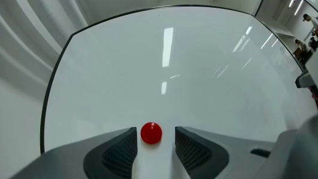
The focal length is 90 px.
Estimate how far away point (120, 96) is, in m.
0.158
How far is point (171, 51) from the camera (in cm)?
20.1
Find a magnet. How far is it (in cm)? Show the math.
Position in the image: (150, 134)
Endpoints: (140, 133), (162, 133)
Apparent size = 162 - 140 = 22 px
Physical size: about 2.9 cm
Distance from the camera = focal length * physical size / apparent size = 90 * 2.9 / 22 = 11.9 cm
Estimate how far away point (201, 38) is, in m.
0.222
